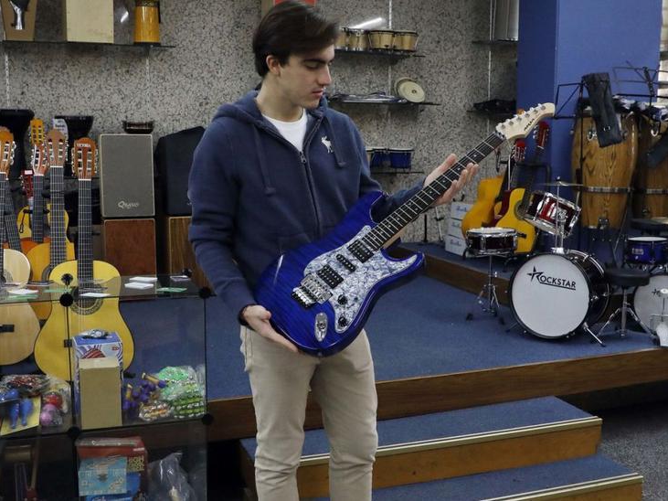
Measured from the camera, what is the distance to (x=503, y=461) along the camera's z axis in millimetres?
3203

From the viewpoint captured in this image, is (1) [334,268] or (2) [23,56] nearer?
(1) [334,268]

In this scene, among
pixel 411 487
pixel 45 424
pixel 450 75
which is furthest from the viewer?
pixel 450 75

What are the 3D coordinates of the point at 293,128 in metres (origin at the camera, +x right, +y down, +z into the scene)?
(-0.10, -0.30, 1.90)

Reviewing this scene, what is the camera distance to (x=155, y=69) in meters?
6.26

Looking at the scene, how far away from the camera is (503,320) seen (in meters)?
4.57

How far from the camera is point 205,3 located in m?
6.33

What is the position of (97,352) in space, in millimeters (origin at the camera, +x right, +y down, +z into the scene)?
(-772, 333, 2529)

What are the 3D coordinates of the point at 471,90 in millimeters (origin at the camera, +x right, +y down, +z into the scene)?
(1301, -1511, 7273)

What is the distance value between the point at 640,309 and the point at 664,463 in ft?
3.46

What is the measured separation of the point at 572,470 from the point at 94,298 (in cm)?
203

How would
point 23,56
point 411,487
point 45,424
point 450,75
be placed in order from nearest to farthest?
point 45,424 → point 411,487 → point 23,56 → point 450,75

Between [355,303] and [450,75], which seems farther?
[450,75]

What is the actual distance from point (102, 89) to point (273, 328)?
4.90 metres

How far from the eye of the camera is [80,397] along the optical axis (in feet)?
8.22

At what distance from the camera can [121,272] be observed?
5303 mm

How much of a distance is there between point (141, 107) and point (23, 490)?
4.11 metres

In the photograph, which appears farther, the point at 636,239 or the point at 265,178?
the point at 636,239

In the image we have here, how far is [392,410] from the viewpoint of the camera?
3.40 meters

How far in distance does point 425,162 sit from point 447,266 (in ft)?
5.42

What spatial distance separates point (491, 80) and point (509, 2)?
0.75 metres

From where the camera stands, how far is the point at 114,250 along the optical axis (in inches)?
206

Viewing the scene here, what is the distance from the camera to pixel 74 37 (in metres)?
5.66
